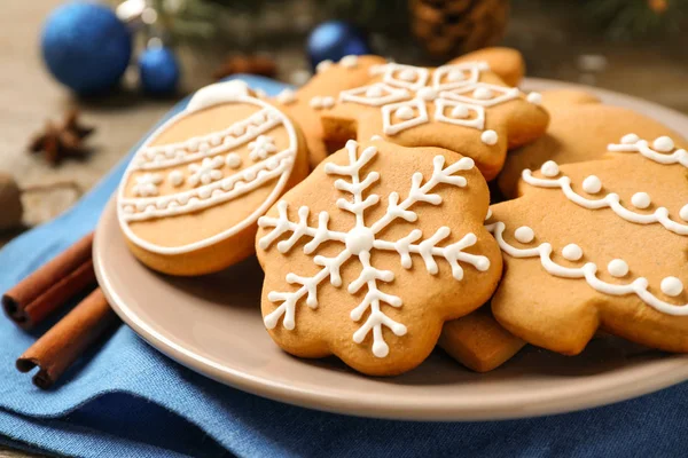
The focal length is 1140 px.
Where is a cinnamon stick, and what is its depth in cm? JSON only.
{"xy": [68, 339], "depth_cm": 35.5}
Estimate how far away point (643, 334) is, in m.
0.303
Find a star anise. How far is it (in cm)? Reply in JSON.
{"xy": [62, 139], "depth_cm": 48.2}
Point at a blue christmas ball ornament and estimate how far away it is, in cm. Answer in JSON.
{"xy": [335, 41], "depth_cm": 50.8}
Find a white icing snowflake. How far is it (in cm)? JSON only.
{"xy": [368, 244], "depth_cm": 31.8}
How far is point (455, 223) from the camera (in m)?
0.317
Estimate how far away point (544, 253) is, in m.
0.316
